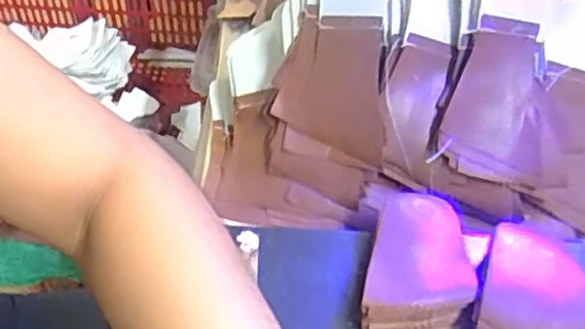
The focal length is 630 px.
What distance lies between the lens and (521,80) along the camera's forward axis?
1.432ft

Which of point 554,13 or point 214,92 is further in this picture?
point 214,92

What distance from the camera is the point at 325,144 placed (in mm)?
443

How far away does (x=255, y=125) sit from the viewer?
18.52 inches

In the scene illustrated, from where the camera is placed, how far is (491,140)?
16.91 inches

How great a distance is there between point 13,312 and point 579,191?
45.5 centimetres

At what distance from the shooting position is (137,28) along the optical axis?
3.372 feet

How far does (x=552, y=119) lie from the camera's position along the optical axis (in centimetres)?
43.7

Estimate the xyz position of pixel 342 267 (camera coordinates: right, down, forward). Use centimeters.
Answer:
(2.9, 6.3, 40.3)

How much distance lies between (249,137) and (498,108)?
0.556 feet

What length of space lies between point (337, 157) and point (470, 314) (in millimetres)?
128

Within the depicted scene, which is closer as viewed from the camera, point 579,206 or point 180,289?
point 180,289

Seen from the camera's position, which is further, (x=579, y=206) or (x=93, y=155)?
(x=579, y=206)

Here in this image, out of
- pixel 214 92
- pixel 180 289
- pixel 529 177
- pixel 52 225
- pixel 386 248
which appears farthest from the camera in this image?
pixel 214 92

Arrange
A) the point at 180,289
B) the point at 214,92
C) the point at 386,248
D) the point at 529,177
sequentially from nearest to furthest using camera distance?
the point at 180,289
the point at 386,248
the point at 529,177
the point at 214,92

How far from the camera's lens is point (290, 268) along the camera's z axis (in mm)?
396

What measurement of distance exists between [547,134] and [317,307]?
0.19 meters

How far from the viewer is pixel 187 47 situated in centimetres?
105.4

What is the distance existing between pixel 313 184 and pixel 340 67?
0.08 m

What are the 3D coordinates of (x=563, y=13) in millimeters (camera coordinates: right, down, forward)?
(180, -102, 449)

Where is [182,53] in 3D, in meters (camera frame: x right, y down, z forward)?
(-0.184, -0.185, 1.034)

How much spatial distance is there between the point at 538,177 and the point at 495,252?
0.07 metres

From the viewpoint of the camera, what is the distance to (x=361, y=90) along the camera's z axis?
42.7 cm
